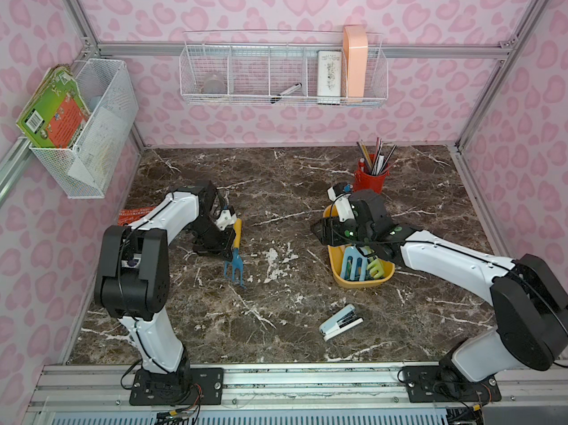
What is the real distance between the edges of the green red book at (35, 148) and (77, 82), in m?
0.185
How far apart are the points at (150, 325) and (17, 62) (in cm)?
62.5
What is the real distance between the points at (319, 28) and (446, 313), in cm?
83.4
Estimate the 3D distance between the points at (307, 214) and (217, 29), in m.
0.603
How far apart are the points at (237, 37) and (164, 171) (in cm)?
51.8
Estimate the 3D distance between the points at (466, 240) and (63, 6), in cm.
126.2
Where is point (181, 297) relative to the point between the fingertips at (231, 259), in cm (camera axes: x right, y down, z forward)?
-13.0, 9.4, -2.3
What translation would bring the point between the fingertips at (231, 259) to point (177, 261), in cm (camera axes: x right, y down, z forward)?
-16.1, 1.6, 4.3
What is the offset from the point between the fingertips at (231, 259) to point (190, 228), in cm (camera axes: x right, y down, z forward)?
-7.5, -10.6, -13.6
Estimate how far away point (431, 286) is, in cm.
90.0
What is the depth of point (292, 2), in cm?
89.8
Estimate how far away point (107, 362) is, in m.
0.789
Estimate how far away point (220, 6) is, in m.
0.902
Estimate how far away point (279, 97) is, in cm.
95.6
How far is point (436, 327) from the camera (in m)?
0.833
